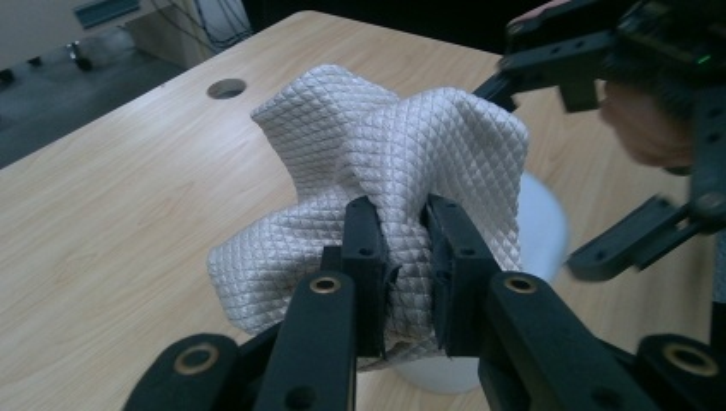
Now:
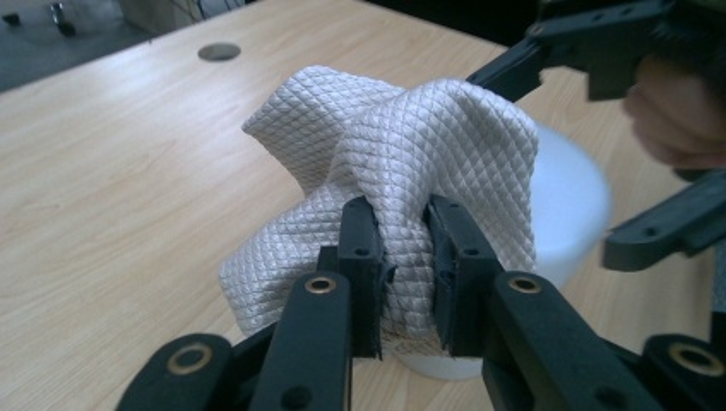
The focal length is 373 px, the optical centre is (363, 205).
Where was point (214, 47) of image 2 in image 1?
[222, 83]
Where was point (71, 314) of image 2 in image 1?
[116, 354]
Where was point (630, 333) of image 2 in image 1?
[631, 339]
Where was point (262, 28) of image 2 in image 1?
[265, 59]
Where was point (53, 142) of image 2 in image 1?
[86, 193]
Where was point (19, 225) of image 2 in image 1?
[65, 274]
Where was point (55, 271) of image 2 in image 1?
[99, 315]
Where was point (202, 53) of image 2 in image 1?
[212, 91]
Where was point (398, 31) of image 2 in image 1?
[395, 49]
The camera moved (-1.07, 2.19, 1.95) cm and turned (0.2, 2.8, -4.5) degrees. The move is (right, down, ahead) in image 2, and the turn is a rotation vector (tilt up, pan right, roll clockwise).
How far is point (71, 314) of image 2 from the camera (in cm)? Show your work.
Same point in image 1: (116, 354)
Lens distortion: small
With the camera's turn undone = (116, 354) rotated by (-0.2, -2.8, 4.5) degrees = (77, 340)
Parallax in y = 340 - 314 = 26 px
Pixels from centre = 340 - 205 = 135 px
Depth = (focal length * move down - pixels from centre * move ahead) / parallax = (373 * 2.19 - 135 * 1.95) / 26 = (816.87 - 263.25) / 26 = 553.62 / 26 = 21.3 cm
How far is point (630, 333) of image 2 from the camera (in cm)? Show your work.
Same point in image 1: (631, 339)
Lens distortion: small
With the camera's turn undone = (631, 339) rotated by (-0.2, -2.8, 4.5) degrees = (594, 355)
Parallax in x = 594 - 630 = -36 px
Pixels from centre = 594 - 363 = 231 px
Depth = (focal length * move right - pixels from centre * move ahead) / parallax = (373 * (-1.07) - 231 * 1.95) / (-36) = (-399.11 - 450.45) / (-36) = -849.56 / (-36) = 23.6 cm
